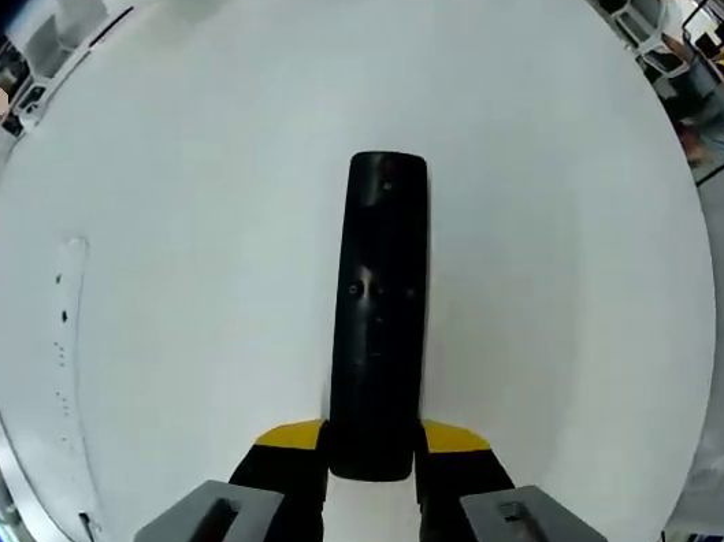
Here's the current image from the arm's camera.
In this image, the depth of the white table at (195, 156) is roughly 148 millimetres.
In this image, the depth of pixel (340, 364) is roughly 109 millimetres.
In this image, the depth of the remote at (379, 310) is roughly 110 millimetres.
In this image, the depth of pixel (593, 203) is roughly 138 millimetres.
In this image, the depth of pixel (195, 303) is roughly 132 millimetres.
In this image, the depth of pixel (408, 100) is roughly 151 millimetres.
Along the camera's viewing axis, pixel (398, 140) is 146 millimetres out.
